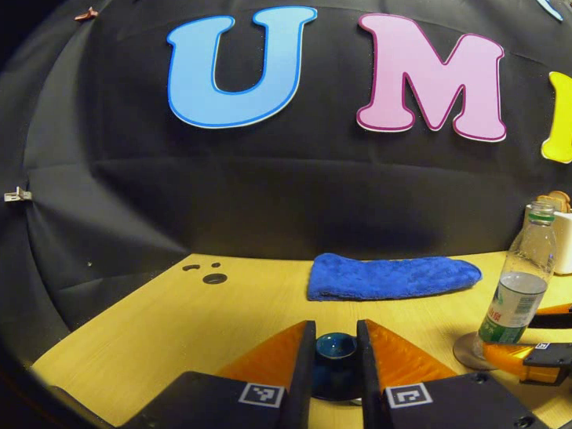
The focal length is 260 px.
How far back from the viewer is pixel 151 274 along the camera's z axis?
2.161 ft

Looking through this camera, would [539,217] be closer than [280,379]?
No

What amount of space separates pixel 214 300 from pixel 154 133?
413 millimetres

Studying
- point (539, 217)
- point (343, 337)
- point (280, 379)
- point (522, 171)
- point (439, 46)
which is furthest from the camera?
point (522, 171)

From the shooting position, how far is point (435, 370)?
70 millimetres

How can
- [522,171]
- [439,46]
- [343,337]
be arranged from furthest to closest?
[522,171]
[439,46]
[343,337]

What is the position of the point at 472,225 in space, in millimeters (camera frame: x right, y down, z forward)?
(430, 33, 477)

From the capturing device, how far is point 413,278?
44.0 centimetres

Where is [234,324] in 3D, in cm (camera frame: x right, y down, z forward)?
(-8.9, 19.4, 36.3)

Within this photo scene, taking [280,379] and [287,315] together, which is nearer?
[280,379]

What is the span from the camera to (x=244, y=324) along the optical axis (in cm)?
36.4

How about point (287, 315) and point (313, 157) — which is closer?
point (287, 315)

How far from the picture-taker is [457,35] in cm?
30.8

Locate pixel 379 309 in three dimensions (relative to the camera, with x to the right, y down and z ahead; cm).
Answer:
(14.9, 18.3, 37.8)

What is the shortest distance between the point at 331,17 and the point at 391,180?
0.407 meters

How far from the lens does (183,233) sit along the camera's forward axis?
0.618 meters

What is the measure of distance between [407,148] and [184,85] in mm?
472

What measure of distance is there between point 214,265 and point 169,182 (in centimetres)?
24.9

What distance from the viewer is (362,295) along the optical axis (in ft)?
1.354

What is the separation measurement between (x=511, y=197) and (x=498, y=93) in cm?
28.5

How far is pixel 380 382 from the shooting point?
7.1cm

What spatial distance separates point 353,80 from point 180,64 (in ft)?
1.184

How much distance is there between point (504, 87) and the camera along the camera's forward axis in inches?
12.86
